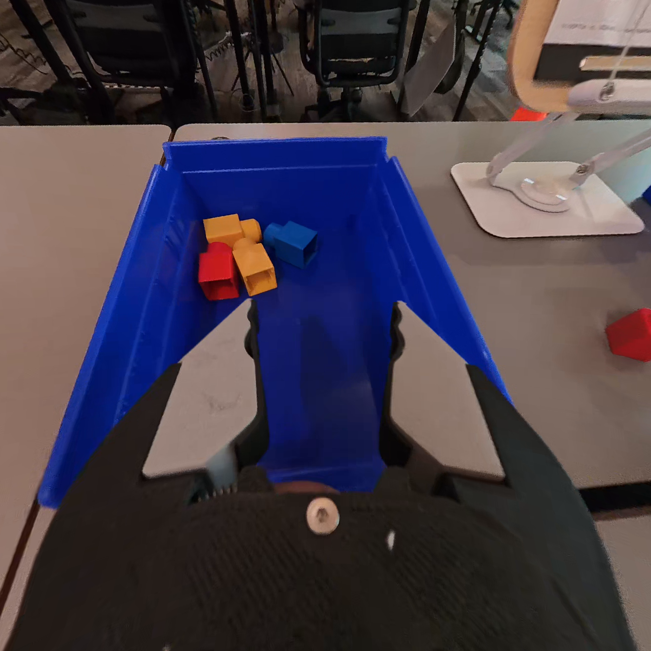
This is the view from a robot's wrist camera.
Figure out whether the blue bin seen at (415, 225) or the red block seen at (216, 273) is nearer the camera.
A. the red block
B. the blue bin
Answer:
B
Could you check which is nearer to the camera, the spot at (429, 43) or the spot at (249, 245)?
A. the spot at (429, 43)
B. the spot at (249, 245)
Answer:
B
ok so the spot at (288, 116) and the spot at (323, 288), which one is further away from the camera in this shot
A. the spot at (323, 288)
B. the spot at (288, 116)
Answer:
B
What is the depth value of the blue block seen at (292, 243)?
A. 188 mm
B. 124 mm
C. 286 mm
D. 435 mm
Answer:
C
